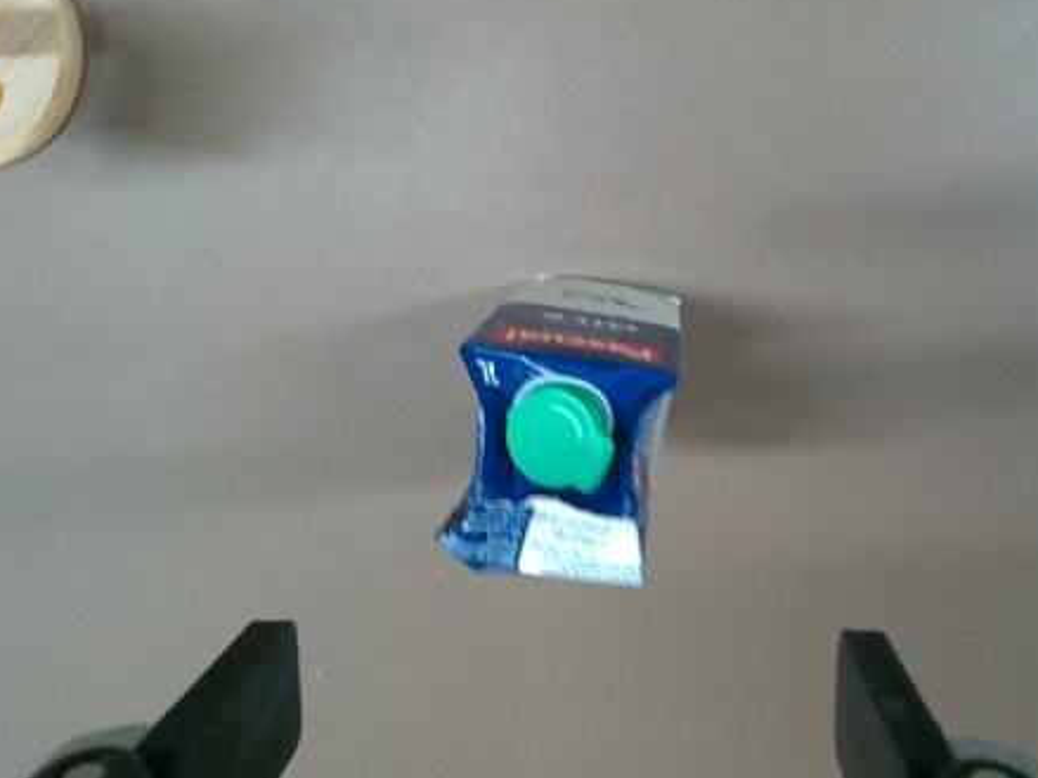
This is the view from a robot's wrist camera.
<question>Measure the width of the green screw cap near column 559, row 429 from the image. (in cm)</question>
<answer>roughly 3.3 cm</answer>
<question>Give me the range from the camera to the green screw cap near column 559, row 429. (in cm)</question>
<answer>roughly 28.4 cm</answer>
